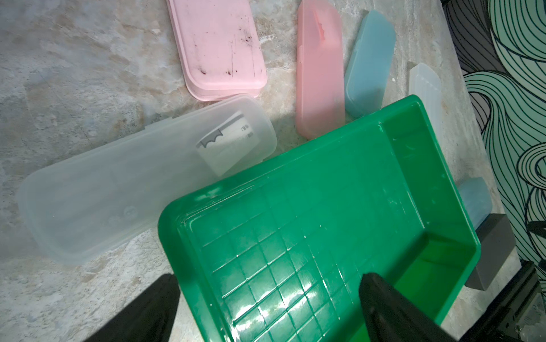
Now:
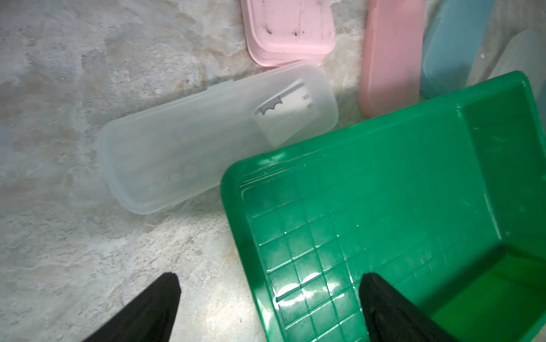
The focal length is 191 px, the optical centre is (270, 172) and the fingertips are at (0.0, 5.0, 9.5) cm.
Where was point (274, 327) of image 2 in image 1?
out of view
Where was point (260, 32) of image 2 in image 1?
[195, 73]
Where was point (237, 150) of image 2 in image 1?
[182, 183]
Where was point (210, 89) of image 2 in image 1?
[149, 128]
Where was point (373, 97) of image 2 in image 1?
[306, 121]
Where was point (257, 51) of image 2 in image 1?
[194, 88]
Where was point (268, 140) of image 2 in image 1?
[213, 170]
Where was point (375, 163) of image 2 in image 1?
[314, 179]
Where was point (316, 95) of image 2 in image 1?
[254, 124]
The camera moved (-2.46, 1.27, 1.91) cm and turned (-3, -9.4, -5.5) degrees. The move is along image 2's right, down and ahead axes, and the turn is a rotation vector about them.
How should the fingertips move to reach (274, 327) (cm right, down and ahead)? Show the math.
In image 1: out of view, so can't triangulate
Depth by eye ≈ 14.5 cm
Right of the camera ≈ 0.3 cm
Down from the camera ≈ 11.0 cm
Offset = (right, down, depth) − fingertips = (0.3, 11.0, 14.5) − (0.0, 5.0, 9.5) = (0.3, 6.0, 5.0) cm
Between the fingers? no
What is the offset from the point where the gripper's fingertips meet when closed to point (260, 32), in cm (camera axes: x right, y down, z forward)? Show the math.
In image 1: (195, 73)
Lens distortion: small, but non-square pixels can throw off triangulation
Depth by eye ≈ 17.7 cm
Right of the camera ≈ -0.9 cm
Down from the camera ≈ -12.1 cm
Offset = (right, down, depth) − fingertips = (-0.9, -12.1, 17.7) − (0.0, 5.0, 9.5) = (-0.9, -17.1, 8.2) cm
Between the fingers? no
